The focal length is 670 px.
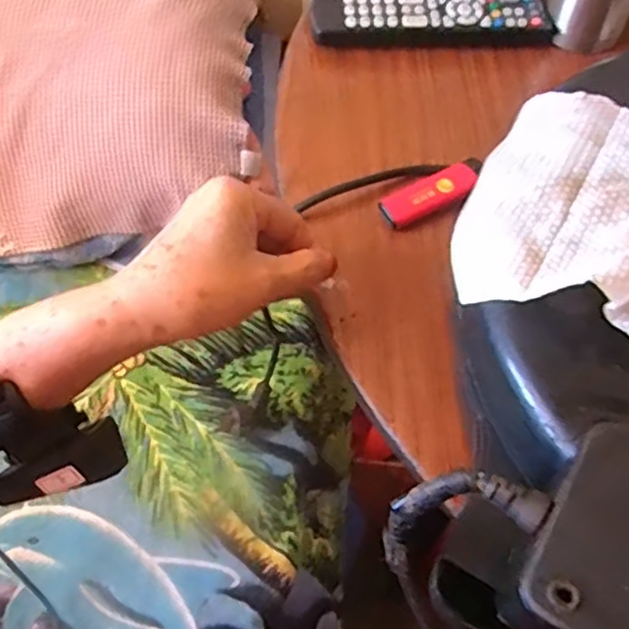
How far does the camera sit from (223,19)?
2.348 feet

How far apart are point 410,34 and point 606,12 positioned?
0.151 metres

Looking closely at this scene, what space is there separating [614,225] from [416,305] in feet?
0.474

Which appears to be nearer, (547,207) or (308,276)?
(547,207)

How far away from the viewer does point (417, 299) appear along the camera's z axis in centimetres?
43.0

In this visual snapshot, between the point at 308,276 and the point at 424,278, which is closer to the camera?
the point at 308,276

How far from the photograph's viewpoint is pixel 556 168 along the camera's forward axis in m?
0.329

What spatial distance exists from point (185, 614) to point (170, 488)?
0.117 m

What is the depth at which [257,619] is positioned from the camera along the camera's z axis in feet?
1.913

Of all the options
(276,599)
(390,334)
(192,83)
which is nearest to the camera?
(390,334)

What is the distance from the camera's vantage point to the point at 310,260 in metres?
0.378

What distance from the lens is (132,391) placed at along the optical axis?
690 mm

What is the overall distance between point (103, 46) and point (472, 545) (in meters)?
0.608

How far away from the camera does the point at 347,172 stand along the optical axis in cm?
47.8

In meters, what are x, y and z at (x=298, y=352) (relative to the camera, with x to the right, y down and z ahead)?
(-0.017, 0.040, 0.712)

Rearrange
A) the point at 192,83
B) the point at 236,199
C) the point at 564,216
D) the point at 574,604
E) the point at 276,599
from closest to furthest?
the point at 574,604 < the point at 564,216 < the point at 236,199 < the point at 276,599 < the point at 192,83

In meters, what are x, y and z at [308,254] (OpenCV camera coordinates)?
(-0.004, -0.034, 0.379)

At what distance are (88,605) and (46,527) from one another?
0.086 metres

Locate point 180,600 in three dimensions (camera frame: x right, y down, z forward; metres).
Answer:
(-0.117, 0.250, 0.586)

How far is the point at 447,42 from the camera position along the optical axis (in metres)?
0.541

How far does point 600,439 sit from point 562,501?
2.8cm

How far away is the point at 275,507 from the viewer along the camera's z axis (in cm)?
63.6
